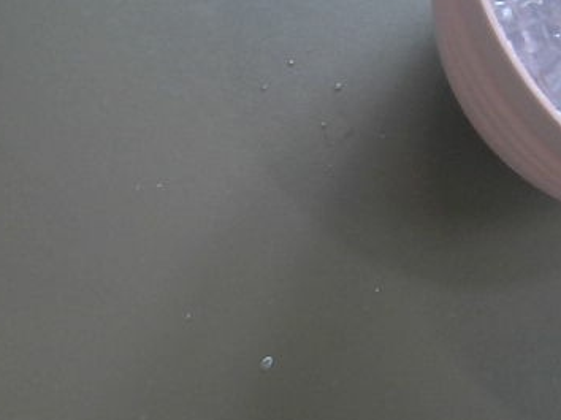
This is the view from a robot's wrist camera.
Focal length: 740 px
What's the distance from my viewpoint to pixel (x=170, y=267)?
A) 24.3 inches
B) 11.6 inches
B

At what distance from the camera does pixel (x=461, y=397) appear?
A) 6.6 inches
B) 12.1 inches
B

I'd like the distance from the camera to pixel (x=168, y=154).
A) 24.3 inches
B) 11.9 inches
B

What is the distance between the camera and pixel (x=103, y=22)?
A) 24.6 inches
B) 12.1 inches
C) 49.7 inches
B

Checking: how far is pixel (x=450, y=159) from my camera right now?
A) 24.0 inches
B) 12.9 inches
B

Need depth of pixel (x=274, y=119) from the camera.
A) 17.7 inches
B) 8.7 inches
C) 12.4 inches
D) 25.2 inches
C

